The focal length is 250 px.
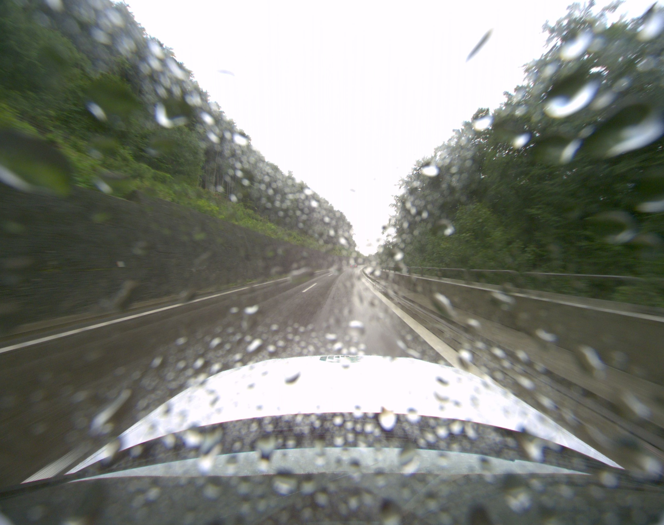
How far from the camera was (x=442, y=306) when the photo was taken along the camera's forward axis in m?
7.51

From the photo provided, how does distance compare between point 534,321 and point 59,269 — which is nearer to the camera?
point 534,321

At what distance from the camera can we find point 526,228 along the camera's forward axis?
22.1 metres

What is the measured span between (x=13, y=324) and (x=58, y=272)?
1.81 m

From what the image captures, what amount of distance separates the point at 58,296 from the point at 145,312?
2014 millimetres

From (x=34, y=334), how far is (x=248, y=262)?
1611 centimetres

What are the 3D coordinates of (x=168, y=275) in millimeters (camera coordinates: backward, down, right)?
(-11351, 674, -7704)

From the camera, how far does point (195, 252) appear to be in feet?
47.0

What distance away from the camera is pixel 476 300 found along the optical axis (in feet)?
20.1

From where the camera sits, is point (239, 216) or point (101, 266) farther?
point (239, 216)

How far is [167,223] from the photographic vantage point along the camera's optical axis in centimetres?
1287

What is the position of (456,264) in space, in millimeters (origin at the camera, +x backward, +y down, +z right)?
(-16969, 225, 8185)

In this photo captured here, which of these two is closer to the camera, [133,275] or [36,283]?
[36,283]

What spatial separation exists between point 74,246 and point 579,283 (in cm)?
2272

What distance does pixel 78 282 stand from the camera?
7528 mm

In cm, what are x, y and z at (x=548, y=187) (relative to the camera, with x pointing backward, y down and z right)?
(-1554, -455, 1327)

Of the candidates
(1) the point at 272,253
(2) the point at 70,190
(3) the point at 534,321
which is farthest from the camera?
(1) the point at 272,253

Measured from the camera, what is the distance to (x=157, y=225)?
39.4ft

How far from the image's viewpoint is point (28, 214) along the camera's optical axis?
6969 millimetres

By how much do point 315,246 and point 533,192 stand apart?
62460mm

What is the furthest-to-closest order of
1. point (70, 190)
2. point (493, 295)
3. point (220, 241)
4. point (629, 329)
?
1. point (220, 241)
2. point (70, 190)
3. point (493, 295)
4. point (629, 329)

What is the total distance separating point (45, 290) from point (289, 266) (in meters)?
28.2

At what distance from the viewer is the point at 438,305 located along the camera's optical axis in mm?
7591
